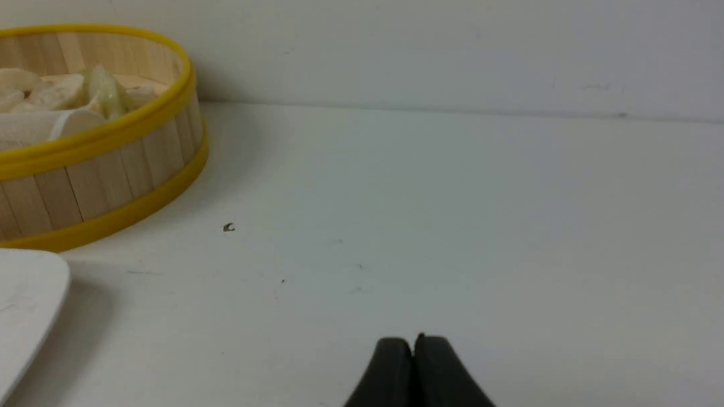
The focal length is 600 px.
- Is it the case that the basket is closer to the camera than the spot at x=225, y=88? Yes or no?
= Yes.
